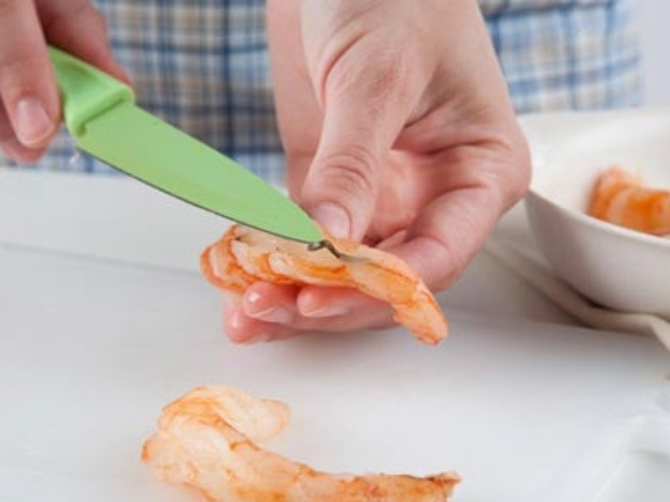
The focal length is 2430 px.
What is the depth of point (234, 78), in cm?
112.0
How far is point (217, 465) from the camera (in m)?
0.74
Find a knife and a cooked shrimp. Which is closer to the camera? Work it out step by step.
Knife: pixel (169, 155), depth ≈ 83.3 cm
Cooked shrimp: pixel (265, 475), depth ≈ 73.4 cm
Compare the depths: 73.4 < 83.3
Answer: cooked shrimp
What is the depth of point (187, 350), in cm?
85.8
